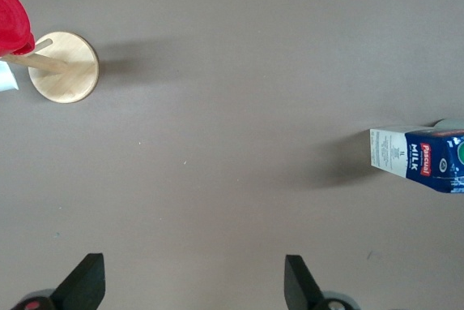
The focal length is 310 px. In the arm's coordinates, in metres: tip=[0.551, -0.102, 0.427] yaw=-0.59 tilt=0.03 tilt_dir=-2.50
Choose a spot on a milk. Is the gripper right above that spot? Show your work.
Milk: pixel (420, 160)
Going straight down, the gripper lands at: (211, 161)
Error right in the image ≈ 0.306 m
Error up in the image ≈ 0.014 m
Image right, in the arm's axes = (cos(yaw), sin(yaw)) = (cos(-0.59), sin(-0.59)) = (0.831, -0.556)
Image up, in the arm's axes = (-sin(yaw), cos(yaw)) = (0.556, 0.831)
Move = error right × image right + error up × image up = 0.306 × (0.831, -0.556) + 0.014 × (0.556, 0.831) = (0.262, -0.159) m
New position = tip + move = (0.551, -0.102) + (0.262, -0.159) = (0.813, -0.261) m
Distance to move = √(0.262² + (-0.159)²) = 0.306 m
Lined up (within 0.02 m)? 0.306 ≥ 0.02, so no
